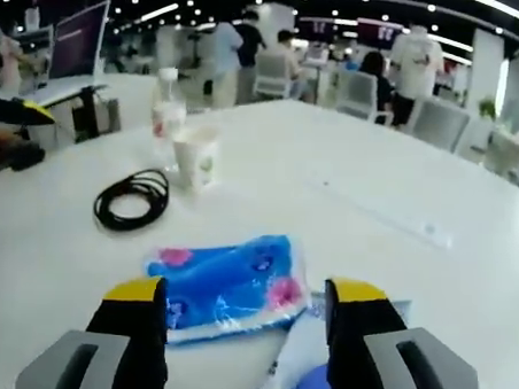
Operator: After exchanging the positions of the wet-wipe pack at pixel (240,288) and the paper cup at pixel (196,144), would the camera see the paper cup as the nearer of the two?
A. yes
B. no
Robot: A
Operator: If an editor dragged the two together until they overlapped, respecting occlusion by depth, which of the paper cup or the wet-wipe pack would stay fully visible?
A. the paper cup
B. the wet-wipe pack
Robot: B
